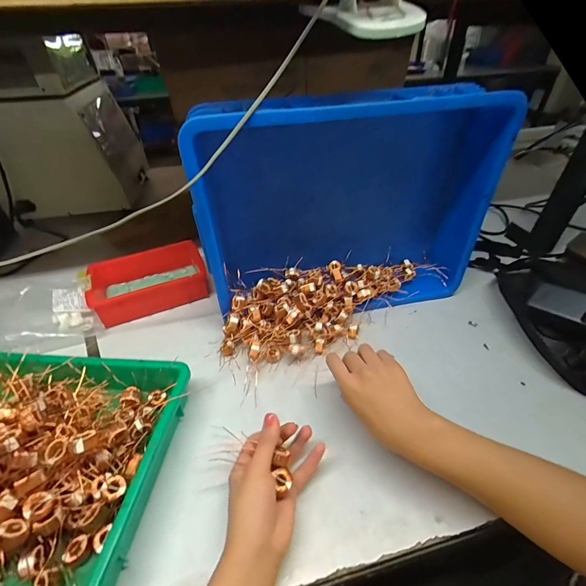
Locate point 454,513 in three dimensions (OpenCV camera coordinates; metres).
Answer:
(0.166, 0.227, 0.320)

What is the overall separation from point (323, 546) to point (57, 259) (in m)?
0.844

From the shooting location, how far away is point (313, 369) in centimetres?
46.2

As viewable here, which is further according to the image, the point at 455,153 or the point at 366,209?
the point at 366,209

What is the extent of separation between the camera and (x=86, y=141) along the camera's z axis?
0.725 metres

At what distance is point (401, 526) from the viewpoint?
322mm

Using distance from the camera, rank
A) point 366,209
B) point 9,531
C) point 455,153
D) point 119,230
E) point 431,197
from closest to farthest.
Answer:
point 9,531 < point 455,153 < point 431,197 < point 366,209 < point 119,230

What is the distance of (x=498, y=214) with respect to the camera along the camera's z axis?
0.793 meters

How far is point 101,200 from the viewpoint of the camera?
81.4 cm

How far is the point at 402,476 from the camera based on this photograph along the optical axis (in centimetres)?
35.0

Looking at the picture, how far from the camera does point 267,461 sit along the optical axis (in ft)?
1.008

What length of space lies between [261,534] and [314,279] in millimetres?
338

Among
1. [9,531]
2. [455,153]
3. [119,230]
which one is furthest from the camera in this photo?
[119,230]

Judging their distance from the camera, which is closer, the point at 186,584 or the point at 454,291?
the point at 186,584

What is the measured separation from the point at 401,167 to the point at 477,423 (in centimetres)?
42.6

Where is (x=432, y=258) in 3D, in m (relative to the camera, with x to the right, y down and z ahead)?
(0.257, -0.063, 0.572)

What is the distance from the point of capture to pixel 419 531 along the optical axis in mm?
318

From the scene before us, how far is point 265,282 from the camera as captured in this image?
483 mm

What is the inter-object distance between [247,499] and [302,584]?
0.094 metres

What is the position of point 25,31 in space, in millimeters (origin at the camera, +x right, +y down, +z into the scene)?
(-509, -498, 592)

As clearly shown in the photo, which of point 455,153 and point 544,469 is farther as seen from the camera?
point 455,153

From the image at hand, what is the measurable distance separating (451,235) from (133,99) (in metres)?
2.237

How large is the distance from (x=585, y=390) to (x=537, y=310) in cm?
12.5
